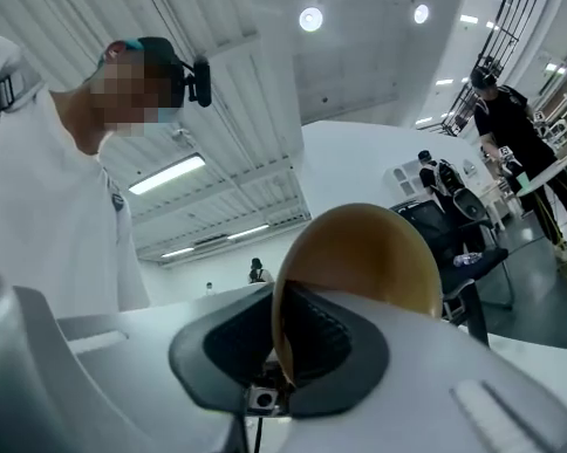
Guess how far the surface at (375, 158) is from the lens.
1. 547 cm
2. 1014 cm
3. 295 cm
4. 1878 cm
3
At what distance from the camera does the surface at (349, 173) appear?
1. 295 cm
2. 159 cm
3. 548 cm
4. 1015 cm
1
Range to the surface at (246, 198)?
1. 186 cm
2. 391 cm
3. 567 cm
4. 270 cm
2
Guess how far the surface at (211, 123) is from the lens.
1. 117 cm
2. 499 cm
3. 190 cm
4. 308 cm
3
Identify the one closer to the camera: the surface at (189, 177) or the surface at (363, 67).
1. the surface at (363, 67)
2. the surface at (189, 177)
2
